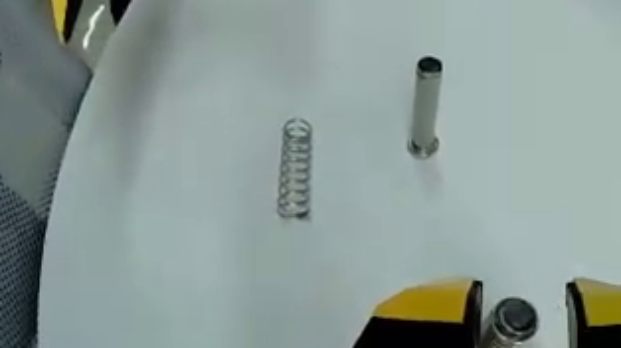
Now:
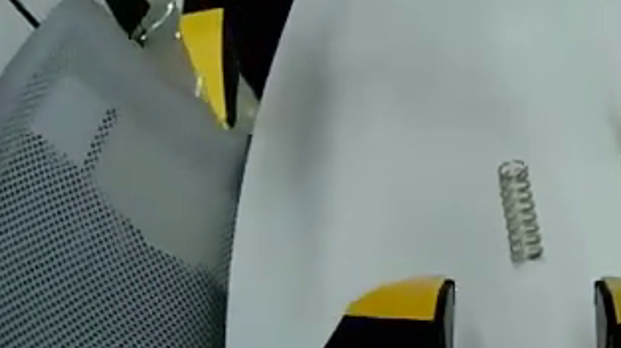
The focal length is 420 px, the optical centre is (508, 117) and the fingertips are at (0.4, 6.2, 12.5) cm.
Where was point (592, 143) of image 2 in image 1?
[385, 116]
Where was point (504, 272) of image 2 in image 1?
[274, 227]
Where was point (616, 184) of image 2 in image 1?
[397, 159]
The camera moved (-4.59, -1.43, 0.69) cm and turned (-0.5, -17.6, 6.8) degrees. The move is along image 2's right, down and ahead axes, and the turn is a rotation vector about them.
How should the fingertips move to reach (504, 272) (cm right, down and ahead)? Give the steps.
In image 1: (274, 227)
Lens distortion: too large to triangulate
Depth by eye ≈ 19.5 cm
Right of the camera ≈ -0.2 cm
Down from the camera ≈ 7.6 cm
Offset = (right, down, depth) - fingertips = (-0.2, 7.6, 19.5) - (0.4, 6.2, 12.5) = (-0.6, 1.4, 7.0) cm
If I closed now, would that point be between the fingertips? no
